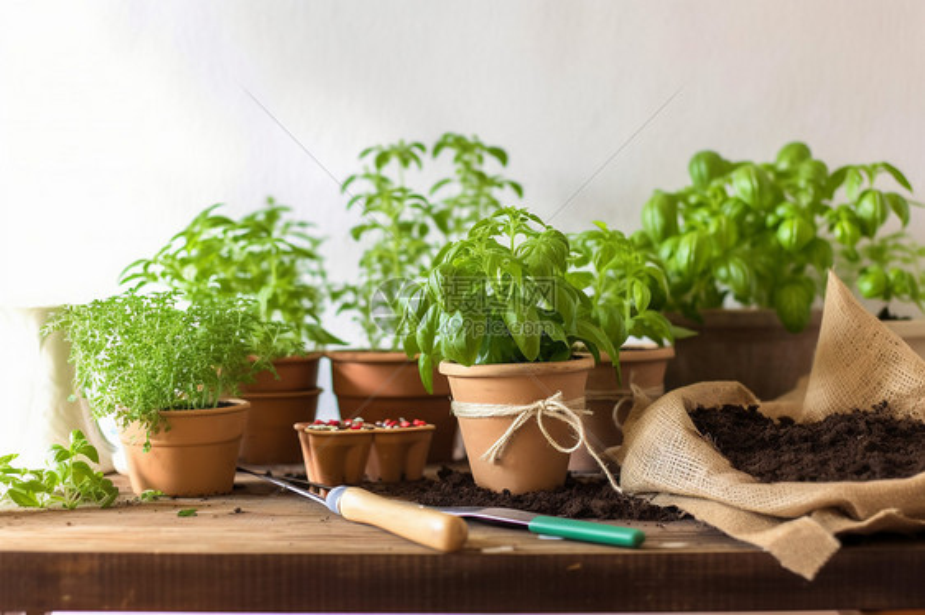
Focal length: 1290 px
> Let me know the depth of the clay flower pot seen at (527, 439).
Approximately 110 cm
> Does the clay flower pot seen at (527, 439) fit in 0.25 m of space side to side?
Yes
